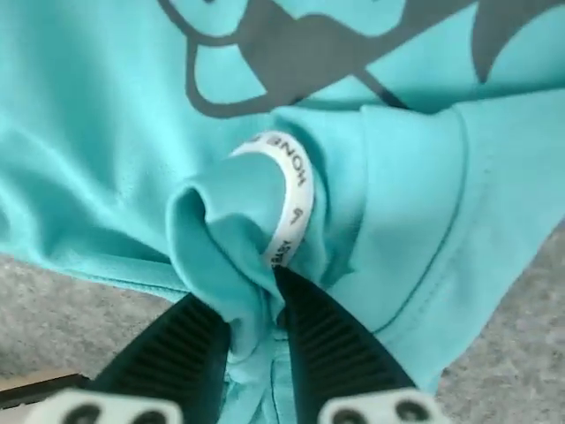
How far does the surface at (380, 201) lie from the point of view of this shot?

11.2 centimeters

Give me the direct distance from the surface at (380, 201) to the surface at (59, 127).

9.4 centimeters

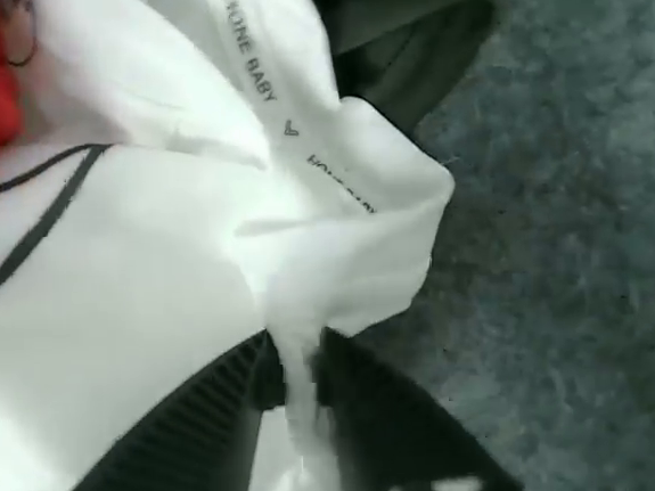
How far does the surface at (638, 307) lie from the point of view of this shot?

15.8 centimeters

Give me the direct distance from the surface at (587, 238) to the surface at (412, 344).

6.1 centimeters

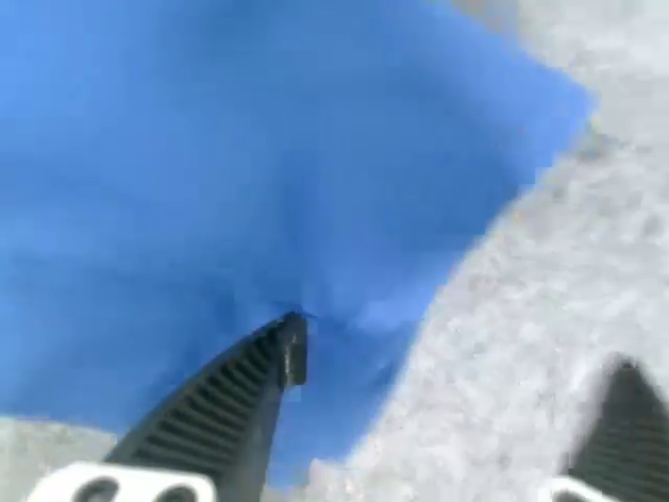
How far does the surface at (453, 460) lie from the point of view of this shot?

20.3 centimeters

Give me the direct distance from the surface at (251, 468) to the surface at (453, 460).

14.2 centimeters

